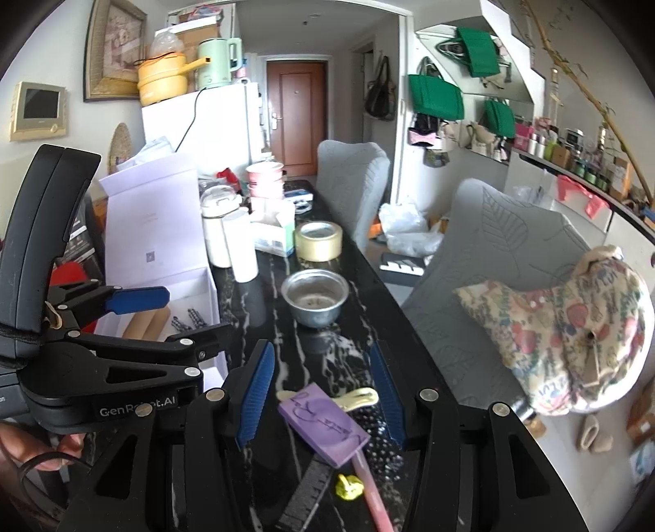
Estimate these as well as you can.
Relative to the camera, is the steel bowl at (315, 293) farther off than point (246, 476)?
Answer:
Yes.
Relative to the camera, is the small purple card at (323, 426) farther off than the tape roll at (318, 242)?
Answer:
No.
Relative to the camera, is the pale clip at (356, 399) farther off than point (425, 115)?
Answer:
No.
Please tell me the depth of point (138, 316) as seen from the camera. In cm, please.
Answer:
32.8 cm.
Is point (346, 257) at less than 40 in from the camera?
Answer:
Yes.
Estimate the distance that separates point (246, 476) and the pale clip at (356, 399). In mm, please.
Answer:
153 mm.
